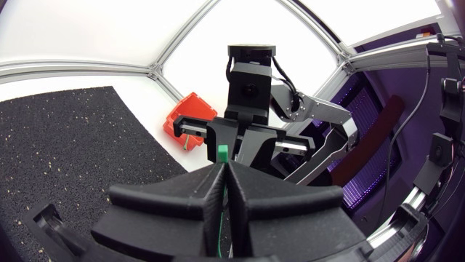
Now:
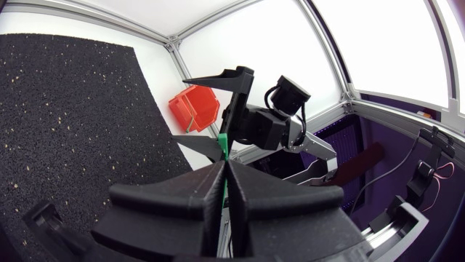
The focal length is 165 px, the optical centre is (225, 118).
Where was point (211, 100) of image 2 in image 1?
[207, 111]
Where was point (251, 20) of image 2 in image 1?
[220, 21]
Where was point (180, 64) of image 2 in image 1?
[168, 88]
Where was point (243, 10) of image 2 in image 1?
[208, 15]
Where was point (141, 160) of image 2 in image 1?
hidden
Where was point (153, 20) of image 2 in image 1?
[126, 55]
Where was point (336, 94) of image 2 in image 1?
[331, 59]
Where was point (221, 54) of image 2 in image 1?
[203, 64]
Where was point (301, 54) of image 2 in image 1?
[281, 34]
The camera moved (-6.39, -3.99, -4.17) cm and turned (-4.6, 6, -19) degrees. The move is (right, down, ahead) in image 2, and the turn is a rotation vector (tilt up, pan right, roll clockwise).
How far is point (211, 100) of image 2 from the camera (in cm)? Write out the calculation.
Same point in image 1: (207, 111)
Lens distortion: small
Corrected for the turn = (207, 111) rotated by (4.6, -6, 19) degrees = (195, 89)
Shift in x = 195 - 211 = -16 px
Pixels from centre = 195 - 225 = -30 px
Depth = (focal length · move right - pixels from centre · move ahead) / shift = (165 · (-6.39) - (-30) · (-4.17)) / (-16) = (-1054.35 - 125.1) / (-16) = -1179.45 / (-16) = 73.7 cm
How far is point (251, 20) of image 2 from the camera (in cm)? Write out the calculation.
Same point in image 1: (220, 21)
Lens distortion: too large to triangulate
Depth by eye ≈ 73.2 cm
